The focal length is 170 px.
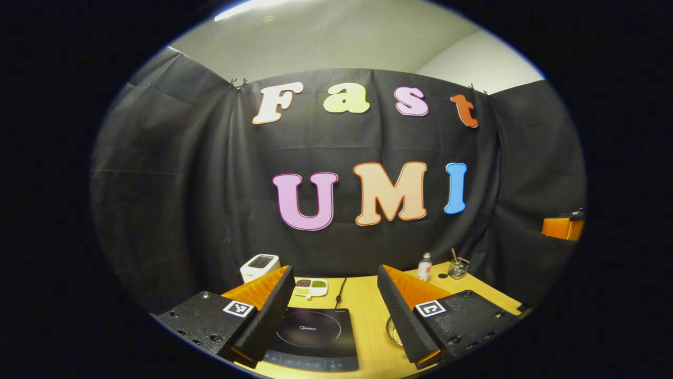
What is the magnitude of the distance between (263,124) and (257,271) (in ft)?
2.621

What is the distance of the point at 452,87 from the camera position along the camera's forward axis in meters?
0.680

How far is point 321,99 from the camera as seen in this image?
2.434 ft

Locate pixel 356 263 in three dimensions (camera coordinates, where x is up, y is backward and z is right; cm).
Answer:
(-39.2, -74.9, 9.4)

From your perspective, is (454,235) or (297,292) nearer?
(297,292)

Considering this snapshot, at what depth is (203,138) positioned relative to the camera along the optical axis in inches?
23.60

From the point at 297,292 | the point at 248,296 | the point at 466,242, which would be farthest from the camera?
the point at 466,242

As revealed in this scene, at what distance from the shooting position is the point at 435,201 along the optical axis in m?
0.710

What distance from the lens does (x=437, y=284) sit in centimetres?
55.0

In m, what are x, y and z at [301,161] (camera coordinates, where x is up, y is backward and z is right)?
(0.166, -0.753, -0.166)

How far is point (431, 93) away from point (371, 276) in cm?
118.4

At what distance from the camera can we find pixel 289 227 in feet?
2.511

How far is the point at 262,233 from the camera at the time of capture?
77.6 centimetres

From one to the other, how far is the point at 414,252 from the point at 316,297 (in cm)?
51.5

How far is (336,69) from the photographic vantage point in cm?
73.4

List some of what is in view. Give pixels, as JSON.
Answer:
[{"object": "cable", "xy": [338, 299]}, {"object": "pot", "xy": [393, 331]}, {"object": "black induction cooktop", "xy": [313, 337]}]

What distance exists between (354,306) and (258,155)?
88.7 centimetres

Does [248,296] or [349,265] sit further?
[349,265]
